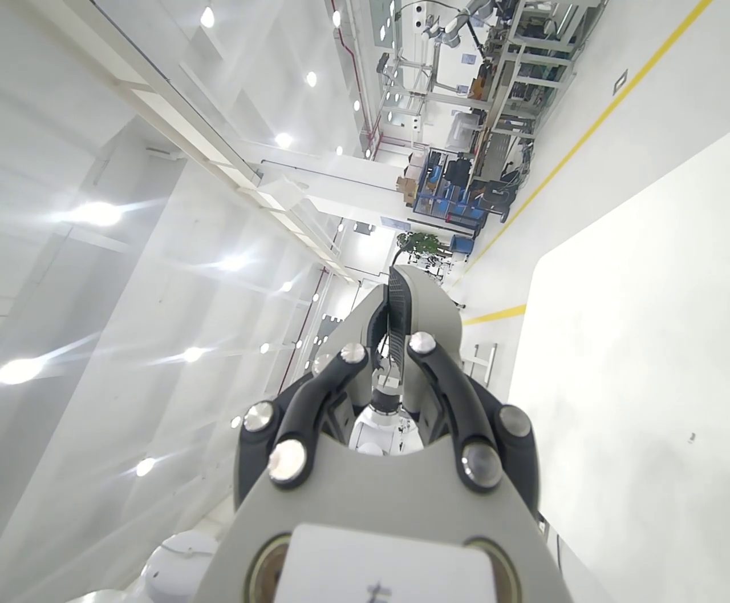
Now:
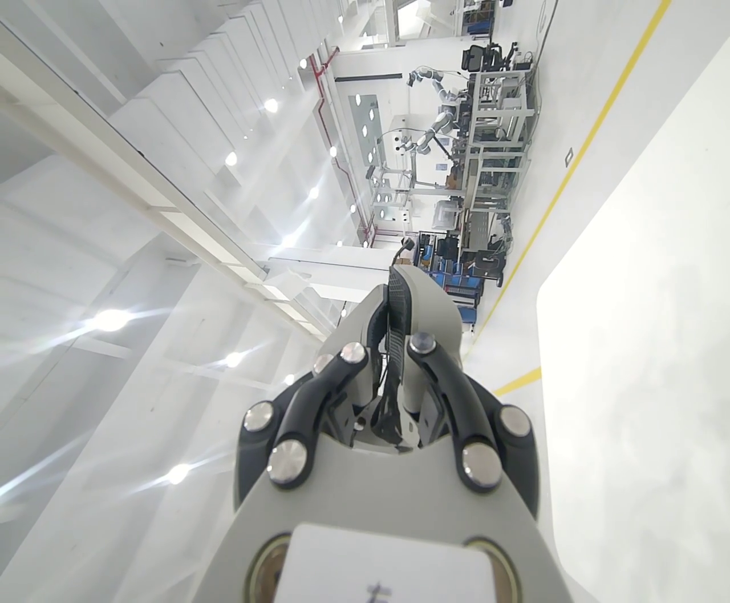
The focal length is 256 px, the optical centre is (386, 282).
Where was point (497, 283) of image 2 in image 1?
[501, 218]
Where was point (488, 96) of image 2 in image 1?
out of view
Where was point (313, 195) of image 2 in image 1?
[310, 80]
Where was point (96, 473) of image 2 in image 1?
[119, 349]
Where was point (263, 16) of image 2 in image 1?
out of view
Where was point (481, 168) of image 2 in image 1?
[516, 76]
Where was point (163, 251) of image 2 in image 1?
[142, 139]
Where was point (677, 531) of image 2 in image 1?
[582, 469]
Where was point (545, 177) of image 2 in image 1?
[586, 101]
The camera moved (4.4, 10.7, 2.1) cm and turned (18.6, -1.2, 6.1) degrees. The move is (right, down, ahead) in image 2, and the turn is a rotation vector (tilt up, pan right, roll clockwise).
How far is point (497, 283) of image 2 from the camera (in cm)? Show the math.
Same point in image 1: (501, 218)
Lens distortion: small
Corrected for the turn = (501, 218) rotated by (-18.6, 1.2, -6.1) degrees = (501, 290)
Disparity in y = 290 - 283 = 7 px, too small to triangulate
Depth by eye ≈ 407.5 cm
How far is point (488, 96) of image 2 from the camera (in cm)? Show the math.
Same point in image 1: out of view, so can't triangulate
Depth by eye ≈ 373.9 cm
